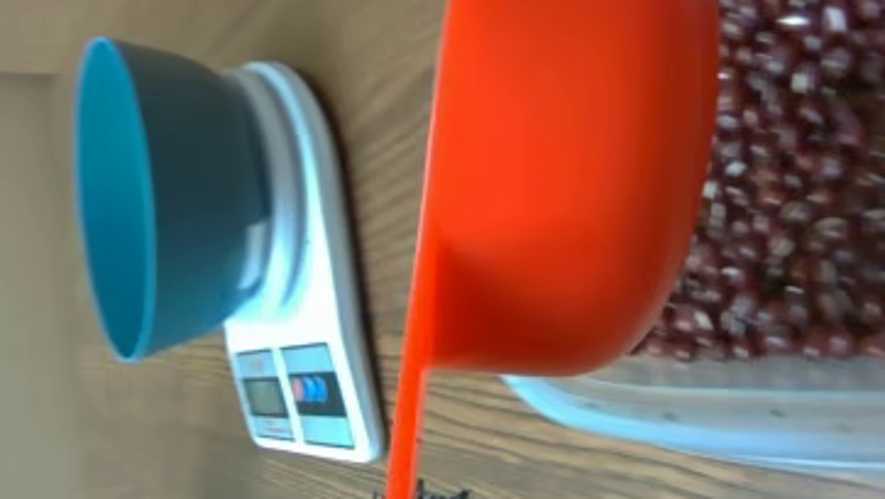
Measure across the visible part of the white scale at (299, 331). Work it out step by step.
Actual span ≈ 21.0 cm
Opposite edges: (253, 65), (314, 454)
Apparent span = √((314 − 253)² + (454 − 65)²) = 394 px
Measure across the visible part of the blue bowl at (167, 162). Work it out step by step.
Actual span ≈ 13.6 cm
Opposite edges: (171, 55), (171, 343)
Apparent span = 343 − 55 = 288 px
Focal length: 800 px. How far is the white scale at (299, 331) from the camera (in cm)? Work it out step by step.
Depth = focal length × actual span / apparent span = 800 × 21.0 / 394 = 42.6 cm
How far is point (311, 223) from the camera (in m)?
0.392
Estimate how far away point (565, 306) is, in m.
0.092
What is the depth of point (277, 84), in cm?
41.0
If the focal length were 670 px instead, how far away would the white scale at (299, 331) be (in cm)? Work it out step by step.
Depth = focal length × actual span / apparent span = 670 × 21.0 / 394 = 35.7 cm
